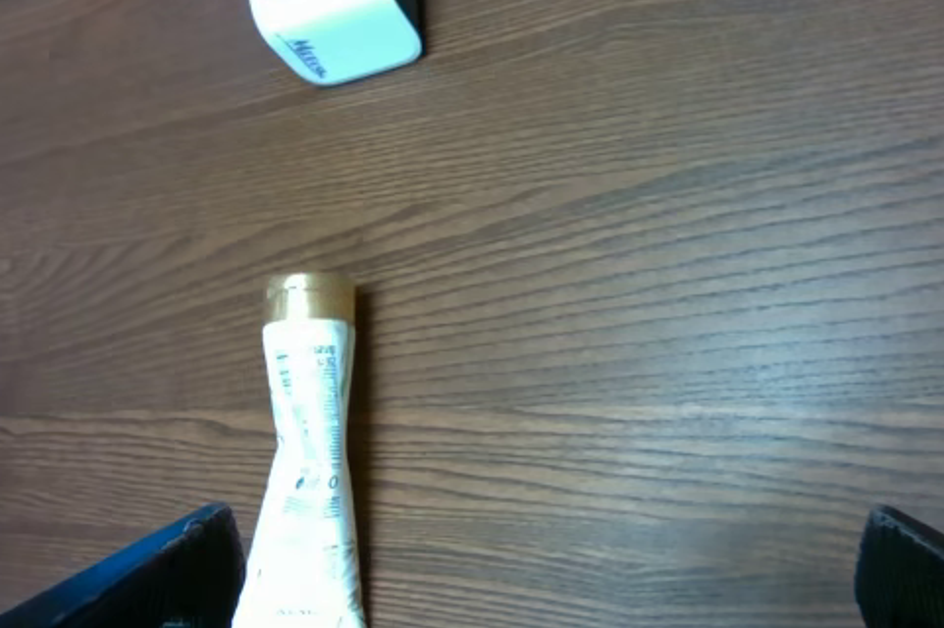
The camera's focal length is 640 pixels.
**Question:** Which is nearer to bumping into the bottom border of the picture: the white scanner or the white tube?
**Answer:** The white tube.

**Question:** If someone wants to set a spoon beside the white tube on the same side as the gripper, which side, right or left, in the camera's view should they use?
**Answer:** Right.

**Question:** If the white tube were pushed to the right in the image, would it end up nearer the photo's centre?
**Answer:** Yes.

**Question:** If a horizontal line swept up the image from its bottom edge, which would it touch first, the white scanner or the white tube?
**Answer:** The white tube.

